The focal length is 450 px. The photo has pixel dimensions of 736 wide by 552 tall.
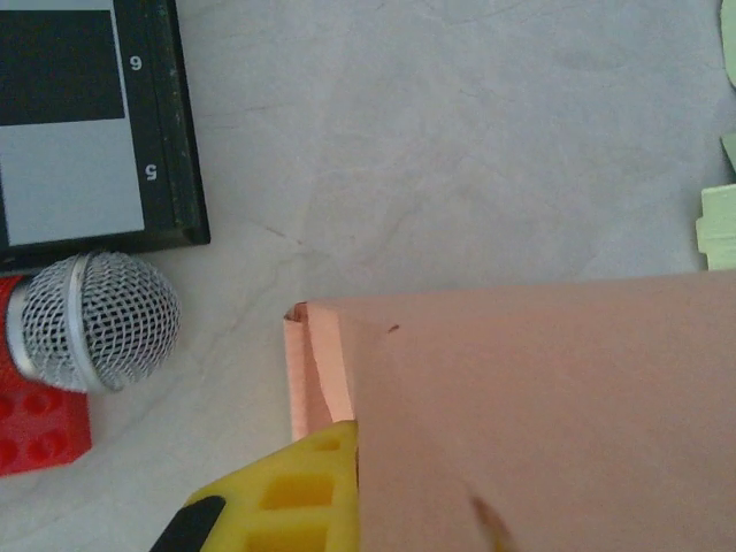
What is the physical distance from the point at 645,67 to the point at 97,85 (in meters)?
0.281

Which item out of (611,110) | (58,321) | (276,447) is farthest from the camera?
(611,110)

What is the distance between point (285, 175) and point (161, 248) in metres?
0.063

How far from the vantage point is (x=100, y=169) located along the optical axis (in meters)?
0.152

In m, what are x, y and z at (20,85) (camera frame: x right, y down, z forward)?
(-0.114, -0.064, 0.149)

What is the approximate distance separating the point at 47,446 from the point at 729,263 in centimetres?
33.1

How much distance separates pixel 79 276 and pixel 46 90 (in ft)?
0.216

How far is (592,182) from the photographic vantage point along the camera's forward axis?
9.55 inches

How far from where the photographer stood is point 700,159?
260 mm

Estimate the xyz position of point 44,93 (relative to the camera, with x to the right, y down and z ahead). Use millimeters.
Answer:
(-107, -62, 150)

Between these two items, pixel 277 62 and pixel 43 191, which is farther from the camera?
pixel 277 62

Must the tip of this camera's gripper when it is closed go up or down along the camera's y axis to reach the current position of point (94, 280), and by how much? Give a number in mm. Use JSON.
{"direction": "up", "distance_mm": 34}

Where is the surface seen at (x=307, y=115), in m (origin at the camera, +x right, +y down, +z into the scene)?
(-0.025, -0.076, 0.212)

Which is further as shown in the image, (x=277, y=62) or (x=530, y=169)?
(x=530, y=169)

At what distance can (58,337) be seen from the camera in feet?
0.448

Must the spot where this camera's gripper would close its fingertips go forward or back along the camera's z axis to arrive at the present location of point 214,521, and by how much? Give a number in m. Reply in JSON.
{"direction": "back", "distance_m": 0.035}

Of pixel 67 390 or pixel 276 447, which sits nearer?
pixel 67 390

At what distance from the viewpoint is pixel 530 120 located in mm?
238

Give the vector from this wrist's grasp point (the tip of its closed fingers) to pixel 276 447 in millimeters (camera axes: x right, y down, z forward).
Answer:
(-38, 39, 102)

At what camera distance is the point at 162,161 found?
0.516 feet

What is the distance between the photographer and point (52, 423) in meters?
0.160

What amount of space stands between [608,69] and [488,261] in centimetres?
13.6

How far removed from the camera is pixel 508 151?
233 millimetres

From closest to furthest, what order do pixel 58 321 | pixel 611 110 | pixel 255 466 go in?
pixel 255 466, pixel 58 321, pixel 611 110

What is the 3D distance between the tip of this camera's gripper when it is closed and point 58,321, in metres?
0.106

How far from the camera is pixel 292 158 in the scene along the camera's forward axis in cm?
20.8

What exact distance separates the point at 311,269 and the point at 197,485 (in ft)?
0.338
